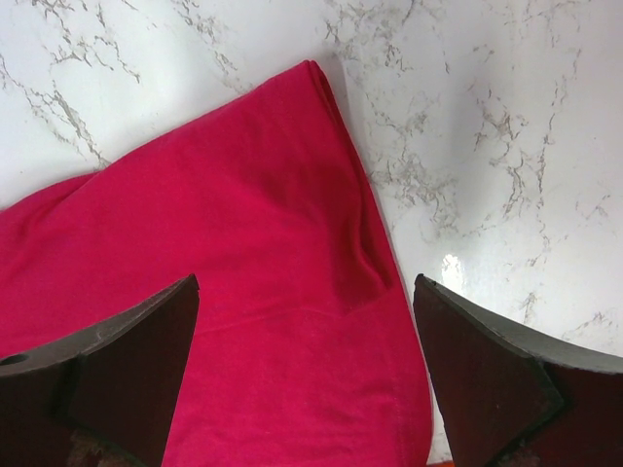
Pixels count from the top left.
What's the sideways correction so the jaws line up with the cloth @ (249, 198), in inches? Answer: left: 1.2 in
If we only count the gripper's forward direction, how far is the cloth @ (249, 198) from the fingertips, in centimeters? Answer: about 6.4 cm
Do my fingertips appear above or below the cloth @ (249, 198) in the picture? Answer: below
